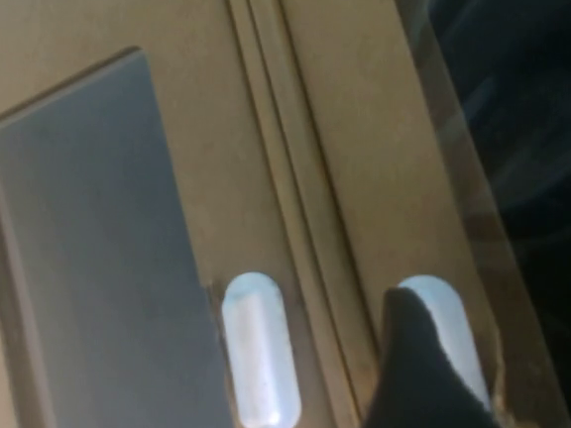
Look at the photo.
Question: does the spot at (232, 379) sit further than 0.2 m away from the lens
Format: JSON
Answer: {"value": false}

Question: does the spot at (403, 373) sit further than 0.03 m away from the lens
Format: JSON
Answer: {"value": true}

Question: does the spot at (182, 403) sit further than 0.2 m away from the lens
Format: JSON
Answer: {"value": false}

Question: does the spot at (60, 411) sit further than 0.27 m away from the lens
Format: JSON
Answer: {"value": false}

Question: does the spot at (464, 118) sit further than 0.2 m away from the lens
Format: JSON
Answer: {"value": false}

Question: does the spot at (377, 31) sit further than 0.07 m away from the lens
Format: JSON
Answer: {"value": true}

